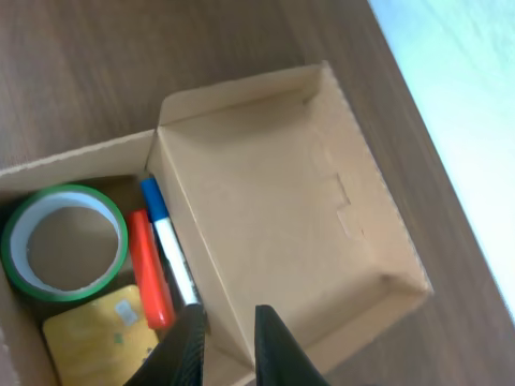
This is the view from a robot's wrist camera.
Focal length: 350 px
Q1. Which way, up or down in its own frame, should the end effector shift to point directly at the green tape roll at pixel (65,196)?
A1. down

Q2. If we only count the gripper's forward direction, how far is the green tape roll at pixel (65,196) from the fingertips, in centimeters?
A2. 18.5

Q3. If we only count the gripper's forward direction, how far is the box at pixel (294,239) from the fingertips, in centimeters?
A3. 16.2

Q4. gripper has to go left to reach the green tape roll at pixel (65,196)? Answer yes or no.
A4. yes

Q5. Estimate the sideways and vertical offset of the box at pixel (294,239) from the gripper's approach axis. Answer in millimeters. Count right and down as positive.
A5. [49, 76]

